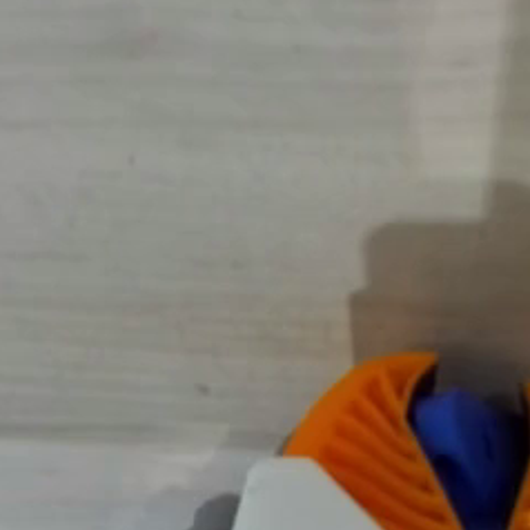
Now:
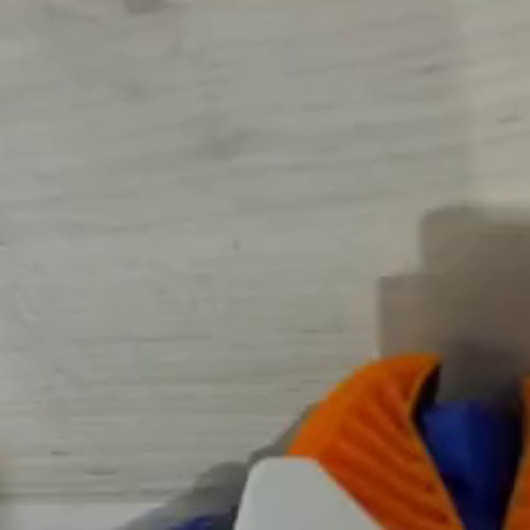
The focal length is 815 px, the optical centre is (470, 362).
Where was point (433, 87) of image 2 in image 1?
[383, 15]
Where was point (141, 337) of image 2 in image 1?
[2, 253]
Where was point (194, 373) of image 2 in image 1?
[64, 299]
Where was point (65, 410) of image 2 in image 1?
out of view
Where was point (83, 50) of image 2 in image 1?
out of view
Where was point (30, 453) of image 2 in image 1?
out of view
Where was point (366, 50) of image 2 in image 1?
out of view
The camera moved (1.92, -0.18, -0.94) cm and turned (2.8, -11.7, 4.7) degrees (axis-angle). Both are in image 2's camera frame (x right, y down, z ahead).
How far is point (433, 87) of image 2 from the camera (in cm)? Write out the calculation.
Match in image 1: (383, 15)
Lens distortion: small
Corrected for the turn = (383, 15) rotated by (-2.8, 11.7, -4.7) degrees = (524, 64)
Shift in x = 524 - 433 = 91 px
Pixels from centre = 524 - 470 = 54 px
Depth = (focal length * move right - pixels from centre * move ahead) / shift = (815 * 1.92 - 54 * (-0.94)) / 91 = (1564.8 - (-50.76)) / 91 = 1615.56 / 91 = 17.8 cm
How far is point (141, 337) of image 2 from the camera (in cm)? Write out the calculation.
Match in image 1: (2, 253)
Lens distortion: small
Corrected for the turn = (2, 253) rotated by (-2.8, 11.7, -4.7) degrees = (199, 330)
Shift in x = 199 - 141 = 58 px
Pixels from centre = 199 - 470 = -271 px
Depth = (focal length * move right - pixels from centre * move ahead) / shift = (815 * 1.92 - (-271) * (-0.94)) / 58 = (1564.8 - 254.74) / 58 = 1310.06 / 58 = 22.6 cm
